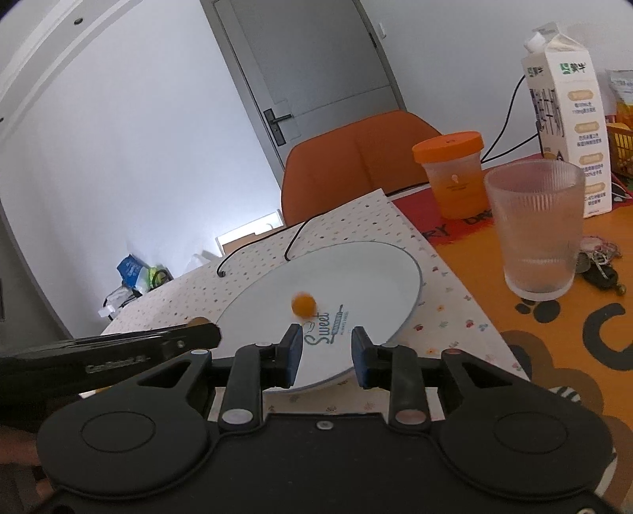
Question: closest to cam between the surface at (92, 302) and the plate at (376, 269)?
(a) the surface at (92, 302) (b) the plate at (376, 269)
Answer: (b)

Question: Guess how far the surface at (177, 146) is from the lens.
(a) 0.94 metres (b) 1.57 metres (c) 2.61 metres
Answer: (b)

Question: Find the depth of the surface at (282, 121).
(a) 1.56 metres (b) 1.10 metres
Answer: (a)

